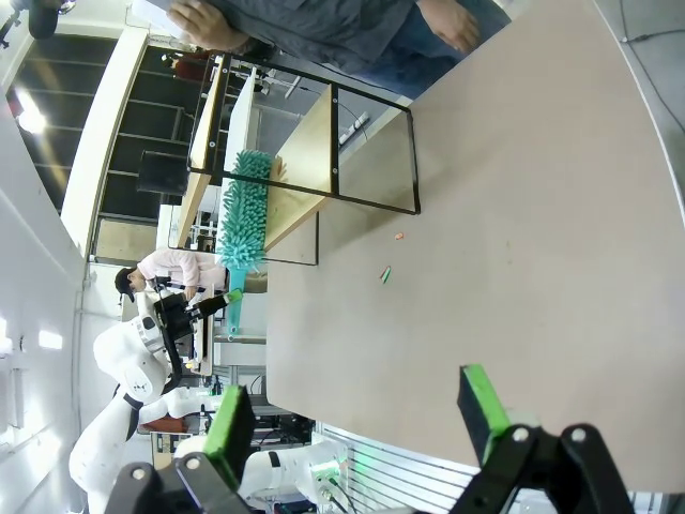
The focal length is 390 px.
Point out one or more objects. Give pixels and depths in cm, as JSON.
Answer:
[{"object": "table", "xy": [514, 246], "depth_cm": 43.6}]

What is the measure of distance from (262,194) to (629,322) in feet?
2.38

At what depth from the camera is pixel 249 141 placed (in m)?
2.15

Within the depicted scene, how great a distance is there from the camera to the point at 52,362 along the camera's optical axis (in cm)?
348.3

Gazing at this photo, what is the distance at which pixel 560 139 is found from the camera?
1.248 feet

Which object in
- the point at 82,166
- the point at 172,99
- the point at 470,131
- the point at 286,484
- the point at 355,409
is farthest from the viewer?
the point at 172,99

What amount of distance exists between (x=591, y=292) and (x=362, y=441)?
768mm

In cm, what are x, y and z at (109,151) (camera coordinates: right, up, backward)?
(-349.8, 169.4, -486.4)

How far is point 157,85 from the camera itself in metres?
5.35

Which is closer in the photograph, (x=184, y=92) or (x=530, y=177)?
(x=530, y=177)

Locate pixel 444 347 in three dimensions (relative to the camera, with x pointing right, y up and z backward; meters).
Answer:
(0.144, -0.117, -0.526)

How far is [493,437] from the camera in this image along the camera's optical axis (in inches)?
3.78

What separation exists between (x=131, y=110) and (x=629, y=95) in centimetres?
650.6

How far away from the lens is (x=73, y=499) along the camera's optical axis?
11.754 ft

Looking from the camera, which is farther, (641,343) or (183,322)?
(183,322)

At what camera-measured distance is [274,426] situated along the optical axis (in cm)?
268.2

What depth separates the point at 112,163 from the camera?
5.05m

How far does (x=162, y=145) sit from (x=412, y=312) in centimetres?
607.7
